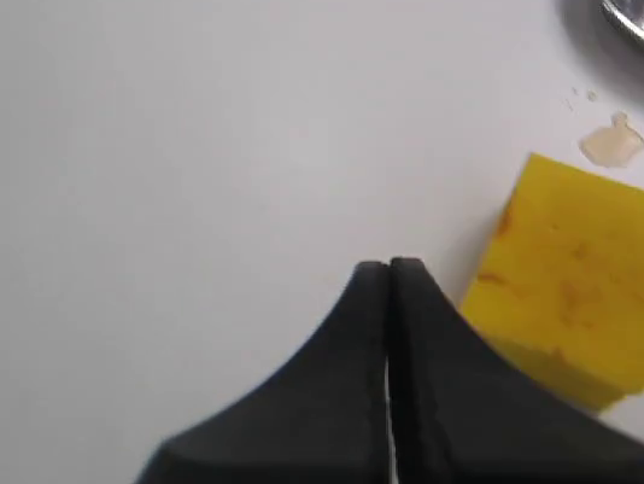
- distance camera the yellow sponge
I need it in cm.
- Approx. 32.2 centimetres.
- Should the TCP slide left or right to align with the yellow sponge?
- Right.
